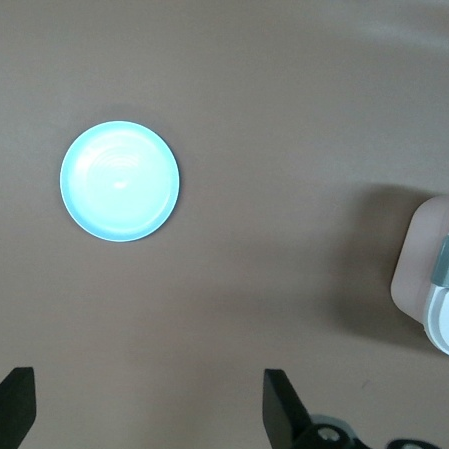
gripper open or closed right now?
The gripper is open.
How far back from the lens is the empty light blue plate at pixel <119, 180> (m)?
It's about 0.609 meters away.
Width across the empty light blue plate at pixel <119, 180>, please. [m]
Just about 0.184 meters.
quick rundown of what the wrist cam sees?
A round light blue plate sits on a plain greyish surface, with a white container-like object partly cut off at the right edge and dark gripper fingers at the bottom.
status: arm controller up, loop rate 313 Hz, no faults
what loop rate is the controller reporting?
313 Hz
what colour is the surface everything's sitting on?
The surface is a greyish beige.
